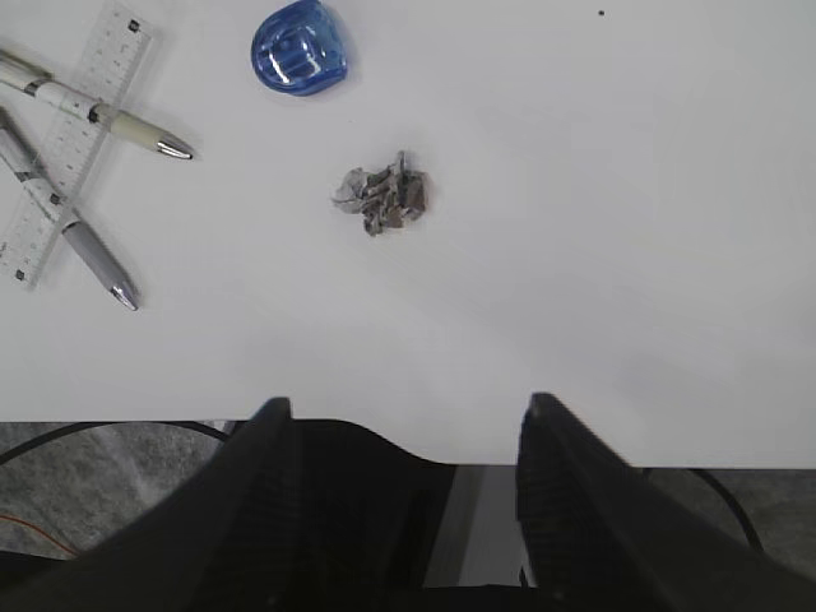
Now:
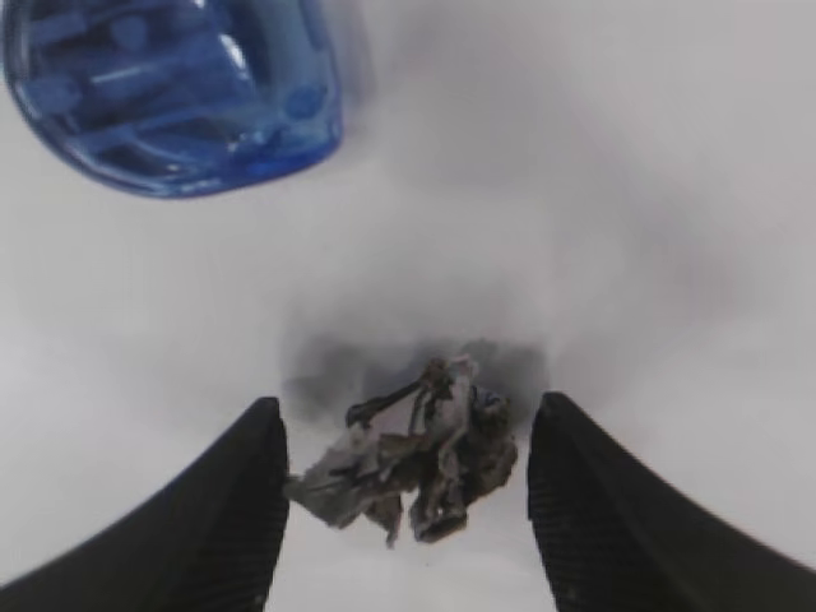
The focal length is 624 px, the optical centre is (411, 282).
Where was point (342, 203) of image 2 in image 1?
[353, 104]
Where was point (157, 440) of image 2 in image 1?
[292, 225]
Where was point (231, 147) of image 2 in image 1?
[312, 74]
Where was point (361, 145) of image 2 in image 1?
[357, 81]
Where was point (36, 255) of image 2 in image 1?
[252, 144]
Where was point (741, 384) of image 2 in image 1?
[516, 155]
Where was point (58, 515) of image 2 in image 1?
[251, 275]
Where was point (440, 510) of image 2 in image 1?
[391, 203]
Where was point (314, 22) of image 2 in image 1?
[334, 35]
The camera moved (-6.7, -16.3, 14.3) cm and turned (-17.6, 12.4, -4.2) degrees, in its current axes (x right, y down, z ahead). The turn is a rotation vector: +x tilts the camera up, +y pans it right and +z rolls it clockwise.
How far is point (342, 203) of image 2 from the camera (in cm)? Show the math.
Match in image 1: (353, 104)
Lens distortion: small
Without the rotation = (353, 104) rotated by (17.6, -12.4, 4.2) degrees = (214, -158)
Shift in y = -158 − 203 = -361 px
Pixels from centre = -158 − 282 = -440 px
Depth = (focal length × move down − pixels from centre × move ahead) / shift = (624 × (-16.3) − (-440) × 14.3) / (-361) = (-10171.2 − (-6292)) / (-361) = -3879.2 / (-361) = 10.7 cm
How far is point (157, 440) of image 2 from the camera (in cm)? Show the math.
Match in image 1: (292, 225)
Lens distortion: small
Without the rotation = (292, 225) rotated by (17.6, -12.4, 4.2) degrees = (138, -9)
Shift in y = -9 − 440 = -449 px
Pixels from centre = -9 − 282 = -291 px
Depth = (focal length × move down − pixels from centre × move ahead) / shift = (624 × (-16.3) − (-291) × 14.3) / (-449) = (-10171.2 − (-4161.3)) / (-449) = -6009.9 / (-449) = 13.4 cm
